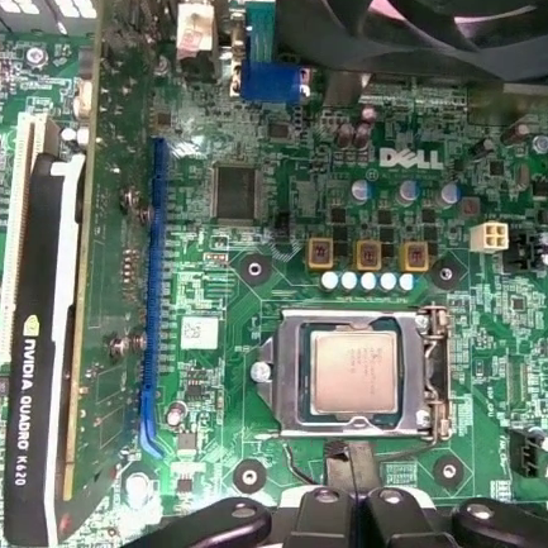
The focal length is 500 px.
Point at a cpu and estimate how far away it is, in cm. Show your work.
Position in the image: (353, 372)
Endpoints: (310, 372), (398, 372)
Apparent span = 398 - 310 = 88 px
Actual span ≈ 3.2 cm
Distance from the camera = focal length · actual span / apparent span = 500 · 3.2 / 88 = 18.2 cm
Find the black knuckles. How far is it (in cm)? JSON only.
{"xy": [408, 524], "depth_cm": 9.2}
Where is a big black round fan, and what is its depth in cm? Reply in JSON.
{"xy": [465, 5], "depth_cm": 11.8}
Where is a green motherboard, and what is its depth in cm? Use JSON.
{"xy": [289, 296], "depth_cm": 19.0}
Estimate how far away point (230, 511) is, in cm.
9.2
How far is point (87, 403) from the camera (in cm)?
11.6
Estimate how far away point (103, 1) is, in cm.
12.0
